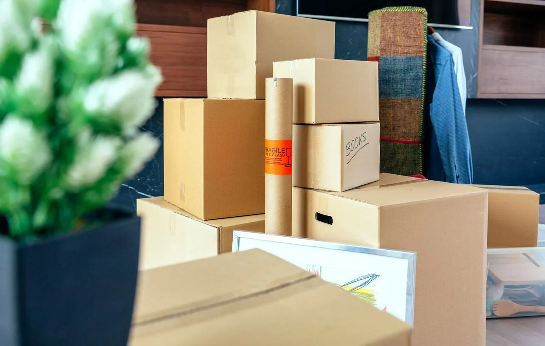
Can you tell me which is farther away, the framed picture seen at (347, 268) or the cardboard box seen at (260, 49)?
The cardboard box.
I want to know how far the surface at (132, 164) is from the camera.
About 1.49 m.
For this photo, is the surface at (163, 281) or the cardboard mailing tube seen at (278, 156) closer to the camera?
The surface at (163, 281).
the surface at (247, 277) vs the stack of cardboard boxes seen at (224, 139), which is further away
The stack of cardboard boxes seen at (224, 139).
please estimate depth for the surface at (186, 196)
About 3.11 m.
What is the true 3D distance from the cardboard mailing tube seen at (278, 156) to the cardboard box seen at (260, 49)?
About 0.54 m.
